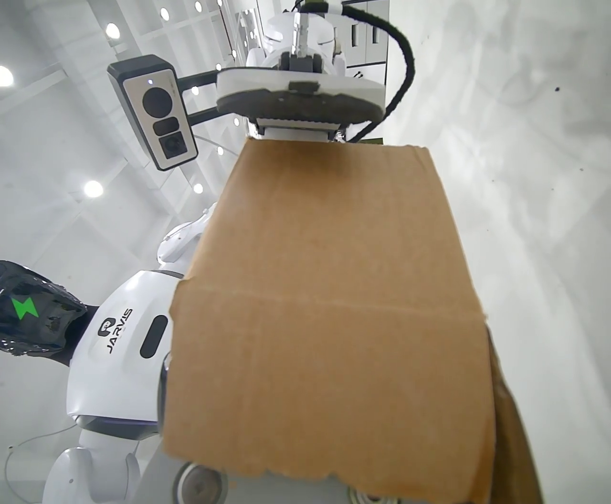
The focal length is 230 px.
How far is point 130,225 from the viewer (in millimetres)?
4071

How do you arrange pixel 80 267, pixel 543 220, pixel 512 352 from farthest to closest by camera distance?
pixel 80 267
pixel 512 352
pixel 543 220

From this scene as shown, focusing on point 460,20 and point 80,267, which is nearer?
point 460,20

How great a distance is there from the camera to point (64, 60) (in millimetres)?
3022

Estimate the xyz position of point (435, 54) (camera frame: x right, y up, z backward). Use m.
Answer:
(0.157, 0.213, -0.241)

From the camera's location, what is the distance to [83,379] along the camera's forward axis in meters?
0.327

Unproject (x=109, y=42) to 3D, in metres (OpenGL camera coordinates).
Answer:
(-3.175, 3.338, -3.425)

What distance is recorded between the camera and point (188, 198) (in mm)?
5146

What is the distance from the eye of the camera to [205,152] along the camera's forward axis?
17.954ft

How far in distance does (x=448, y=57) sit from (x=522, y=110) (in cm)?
12.8

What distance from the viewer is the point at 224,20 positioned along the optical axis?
17.997 feet

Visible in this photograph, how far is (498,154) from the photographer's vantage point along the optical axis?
0.166 m

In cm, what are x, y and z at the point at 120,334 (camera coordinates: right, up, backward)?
(-28.2, -14.7, -34.5)

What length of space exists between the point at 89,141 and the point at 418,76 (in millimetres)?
5021

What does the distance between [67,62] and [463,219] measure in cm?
536.3

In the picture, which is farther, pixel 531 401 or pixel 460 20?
pixel 460 20

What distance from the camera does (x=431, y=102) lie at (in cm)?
26.7

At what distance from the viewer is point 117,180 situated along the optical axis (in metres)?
3.891

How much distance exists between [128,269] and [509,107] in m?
5.043

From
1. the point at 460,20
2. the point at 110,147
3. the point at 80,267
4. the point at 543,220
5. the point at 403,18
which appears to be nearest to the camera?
the point at 543,220

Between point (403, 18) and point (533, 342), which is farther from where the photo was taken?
point (403, 18)

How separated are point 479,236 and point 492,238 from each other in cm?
1.9
